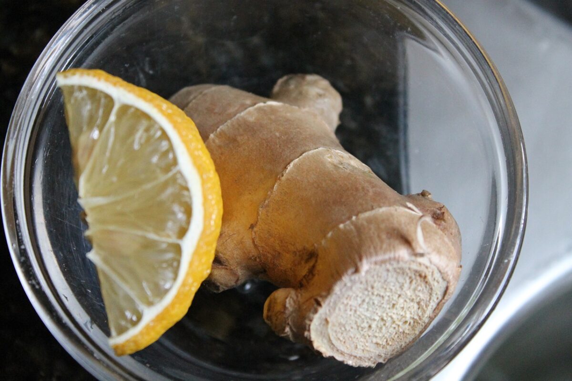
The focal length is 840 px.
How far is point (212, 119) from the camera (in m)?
0.191
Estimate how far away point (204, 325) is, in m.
0.208
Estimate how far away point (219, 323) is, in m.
0.209
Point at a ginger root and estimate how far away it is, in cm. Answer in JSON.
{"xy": [322, 223], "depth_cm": 17.0}
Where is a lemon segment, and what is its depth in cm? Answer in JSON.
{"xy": [141, 201], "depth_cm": 17.4}
